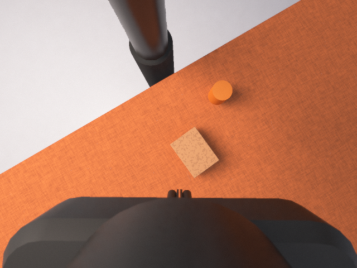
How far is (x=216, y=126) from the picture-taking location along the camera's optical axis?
14.15 inches

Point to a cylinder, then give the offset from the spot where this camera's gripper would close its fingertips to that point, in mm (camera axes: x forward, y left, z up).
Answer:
(220,92), offset (185, -77, 126)

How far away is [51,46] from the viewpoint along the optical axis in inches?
41.20

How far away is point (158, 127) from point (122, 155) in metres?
0.10

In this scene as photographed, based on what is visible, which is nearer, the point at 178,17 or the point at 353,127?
the point at 353,127

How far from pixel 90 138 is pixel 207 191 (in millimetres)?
269

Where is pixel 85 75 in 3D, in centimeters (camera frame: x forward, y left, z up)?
(104.3, 57.1, 36.2)

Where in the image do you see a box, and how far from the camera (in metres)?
(194, 151), 0.319 metres

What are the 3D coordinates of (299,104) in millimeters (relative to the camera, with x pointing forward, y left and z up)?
(361, -257, 64)

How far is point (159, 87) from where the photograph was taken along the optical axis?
1.183 feet

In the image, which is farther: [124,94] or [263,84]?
[124,94]

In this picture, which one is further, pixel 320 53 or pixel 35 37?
pixel 35 37

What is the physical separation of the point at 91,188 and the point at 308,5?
60.4cm

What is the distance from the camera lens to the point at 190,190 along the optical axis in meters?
0.36

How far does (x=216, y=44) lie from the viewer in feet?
3.45

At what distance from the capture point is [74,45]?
104.7cm

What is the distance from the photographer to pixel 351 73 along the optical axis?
0.36 meters

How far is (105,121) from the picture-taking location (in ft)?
1.18

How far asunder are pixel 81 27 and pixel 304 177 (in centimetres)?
133.7
